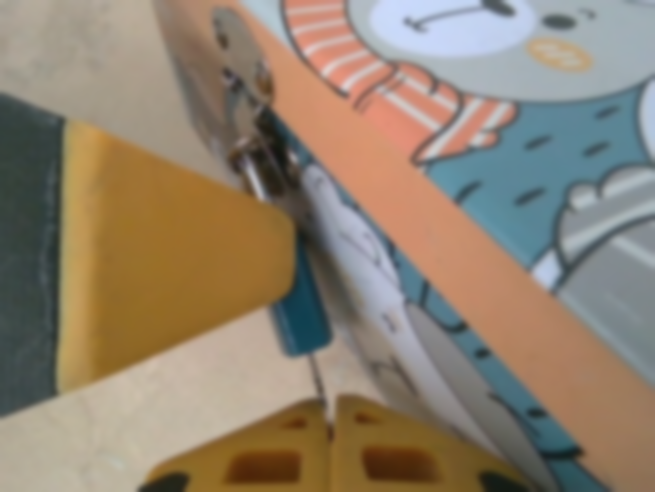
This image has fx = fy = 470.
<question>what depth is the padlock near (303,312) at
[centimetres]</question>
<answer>8.5 cm, roughly.</answer>
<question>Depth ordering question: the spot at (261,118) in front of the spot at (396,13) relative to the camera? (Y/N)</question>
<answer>N</answer>
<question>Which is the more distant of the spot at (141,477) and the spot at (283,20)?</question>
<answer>The spot at (141,477) is further.</answer>
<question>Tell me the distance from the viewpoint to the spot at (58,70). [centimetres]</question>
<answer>Close to 35.5 cm.</answer>
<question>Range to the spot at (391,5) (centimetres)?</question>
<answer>Close to 6.6 cm.</answer>
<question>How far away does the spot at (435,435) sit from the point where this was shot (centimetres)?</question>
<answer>7.4 cm from the camera.</answer>
